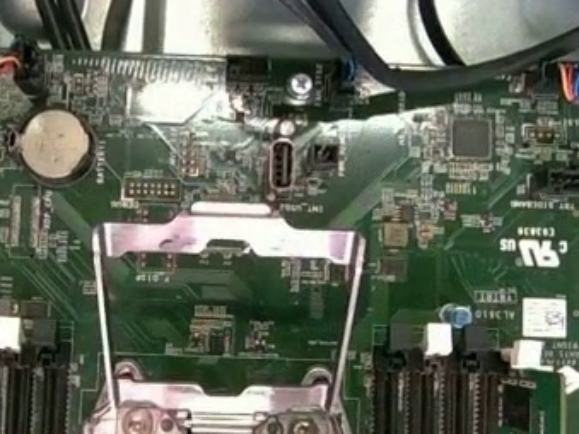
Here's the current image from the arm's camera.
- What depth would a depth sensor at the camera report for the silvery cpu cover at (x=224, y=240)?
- Approx. 196 mm
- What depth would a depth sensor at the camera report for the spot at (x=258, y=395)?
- Approx. 185 mm
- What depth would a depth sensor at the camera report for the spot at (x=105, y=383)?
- Approx. 186 mm
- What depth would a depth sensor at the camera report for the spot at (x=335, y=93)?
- Approx. 206 mm
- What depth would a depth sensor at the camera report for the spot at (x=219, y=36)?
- Approx. 221 mm
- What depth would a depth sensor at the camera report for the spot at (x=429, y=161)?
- Approx. 208 mm
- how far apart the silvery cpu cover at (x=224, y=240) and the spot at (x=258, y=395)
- Approx. 45 mm
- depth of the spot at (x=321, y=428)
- Approx. 186 mm
